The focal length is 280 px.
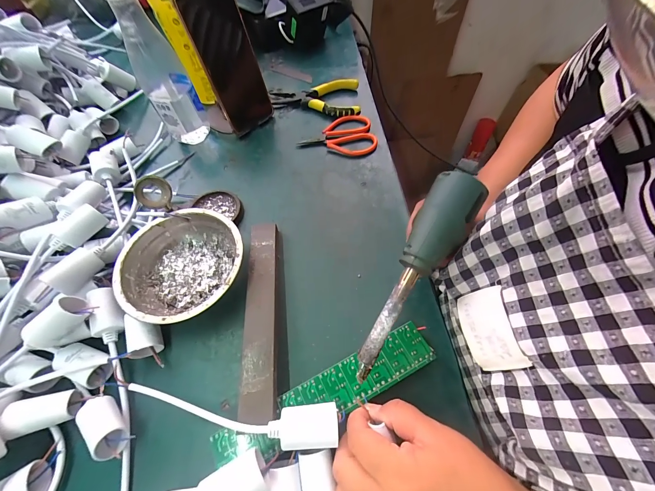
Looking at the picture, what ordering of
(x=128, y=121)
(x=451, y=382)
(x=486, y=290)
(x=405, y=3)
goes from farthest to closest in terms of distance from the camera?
(x=405, y=3), (x=128, y=121), (x=451, y=382), (x=486, y=290)

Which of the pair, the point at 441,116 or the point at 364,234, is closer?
the point at 364,234

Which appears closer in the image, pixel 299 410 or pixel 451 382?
pixel 299 410

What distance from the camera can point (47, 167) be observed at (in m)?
0.358

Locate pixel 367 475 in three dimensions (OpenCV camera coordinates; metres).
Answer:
(0.027, 0.154, 0.187)

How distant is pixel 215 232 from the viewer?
0.329 m

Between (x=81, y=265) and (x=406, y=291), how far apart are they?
1.027ft

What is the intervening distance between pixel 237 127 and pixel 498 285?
0.398 metres

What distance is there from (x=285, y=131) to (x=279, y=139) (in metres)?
0.019

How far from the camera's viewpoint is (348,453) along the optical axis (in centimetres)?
20.4

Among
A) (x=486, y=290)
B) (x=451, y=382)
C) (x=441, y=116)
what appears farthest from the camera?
(x=441, y=116)

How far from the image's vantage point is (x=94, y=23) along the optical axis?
0.554 meters

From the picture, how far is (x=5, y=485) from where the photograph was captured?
0.694ft

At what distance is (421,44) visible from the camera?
0.928 meters

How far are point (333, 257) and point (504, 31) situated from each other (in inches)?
33.69

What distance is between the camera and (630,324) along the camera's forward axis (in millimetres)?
153

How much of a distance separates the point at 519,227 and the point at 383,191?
0.641ft

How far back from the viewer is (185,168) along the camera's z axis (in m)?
0.403

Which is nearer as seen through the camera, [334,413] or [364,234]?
[334,413]

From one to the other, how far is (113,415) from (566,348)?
0.336 m

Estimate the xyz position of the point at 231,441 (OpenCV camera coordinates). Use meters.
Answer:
(-0.080, 0.163, 0.232)

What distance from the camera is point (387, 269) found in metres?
0.313

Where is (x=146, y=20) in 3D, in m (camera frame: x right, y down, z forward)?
(-0.207, -0.257, 0.318)
